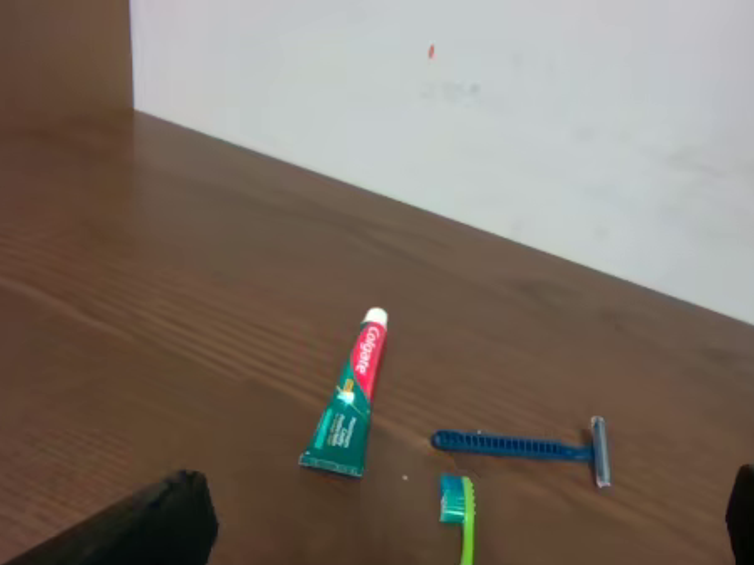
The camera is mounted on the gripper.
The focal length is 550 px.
**Question:** right or left: which way should the toothpaste tube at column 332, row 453 be moved, in this photo, to come into line with the gripper?
(A) right (B) left
**Answer:** (A) right

**Question:** Out of reach or not: with a 47 cm straight-line reach from the fingertips, is the blue ribbed handle out of reach?
(A) No (B) Yes
**Answer:** (A) No

**Question:** After a forward step of 7 cm, would the gripper's fingertips sit beyond the toothpaste tube?
(A) No (B) Yes
**Answer:** (A) No

